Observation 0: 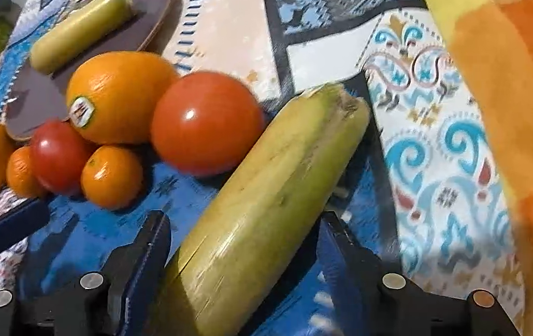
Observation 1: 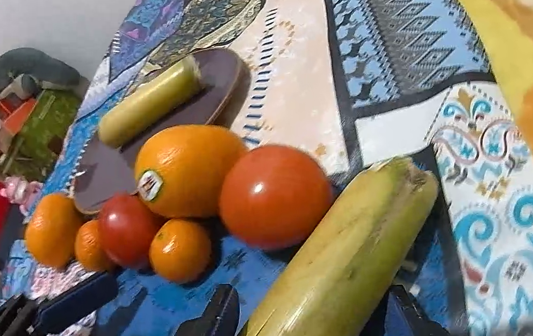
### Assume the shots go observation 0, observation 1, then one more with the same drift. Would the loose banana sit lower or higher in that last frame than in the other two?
Lower

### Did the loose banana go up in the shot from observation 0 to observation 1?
No

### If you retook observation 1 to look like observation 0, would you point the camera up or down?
Down

